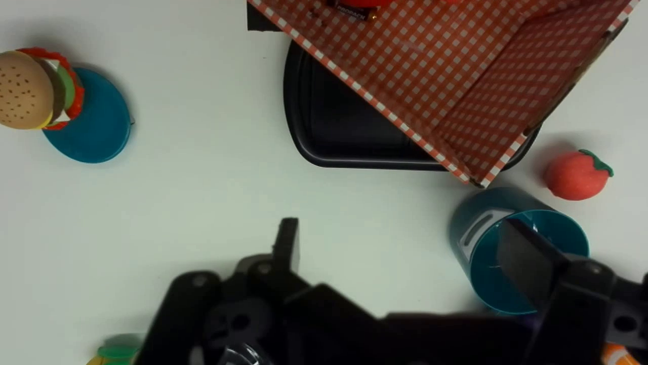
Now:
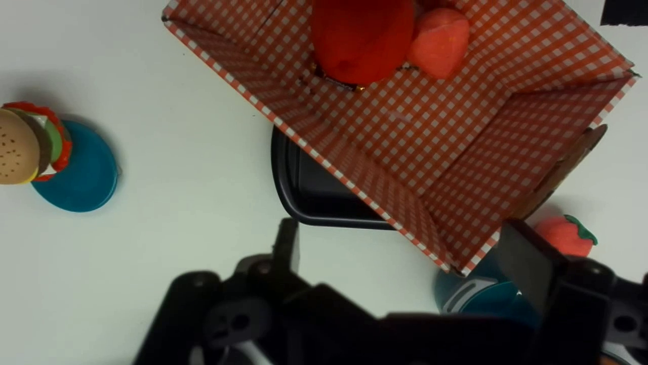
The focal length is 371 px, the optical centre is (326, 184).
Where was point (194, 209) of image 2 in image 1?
[207, 156]
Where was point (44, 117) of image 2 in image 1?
[56, 62]
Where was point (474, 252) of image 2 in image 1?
[493, 164]
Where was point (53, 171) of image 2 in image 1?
[67, 118]
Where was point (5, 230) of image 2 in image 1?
[22, 184]
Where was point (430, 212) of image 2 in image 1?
[445, 140]
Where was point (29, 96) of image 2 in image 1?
[40, 42]
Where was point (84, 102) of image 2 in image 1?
[95, 49]
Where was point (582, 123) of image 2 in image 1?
[600, 28]
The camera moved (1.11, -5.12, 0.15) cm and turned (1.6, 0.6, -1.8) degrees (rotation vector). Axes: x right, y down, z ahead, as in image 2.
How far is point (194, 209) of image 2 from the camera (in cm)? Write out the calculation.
Match in image 1: (207, 156)
Lens distortion: small
With the camera's turn undone = (207, 156) rotated by (-1.6, -0.6, 1.8) degrees = (204, 163)
Disparity in y = 163 − 209 = -46 px
Pixels from centre = 163 − 184 = -21 px
Depth = (focal length × move down − pixels from centre × move ahead) ÷ disparity = (371 × (-5.12) − (-21) × 0.15) ÷ (-46) = (-1899.52 − (-3.15)) ÷ (-46) = -1896.37 ÷ (-46) = 41.2 cm
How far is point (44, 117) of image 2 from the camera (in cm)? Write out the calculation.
Match in image 1: (56, 62)
Lens distortion: small
With the camera's turn undone = (56, 62) rotated by (-1.6, -0.6, 1.8) degrees = (56, 64)
Disparity in y = 64 − 117 = -53 px
Pixels from centre = 64 − 184 = -120 px
Depth = (focal length × move down − pixels from centre × move ahead) ÷ disparity = (371 × (-5.12) − (-120) × 0.15) ÷ (-53) = (-1899.52 − (-18)) ÷ (-53) = -1881.52 ÷ (-53) = 35.5 cm
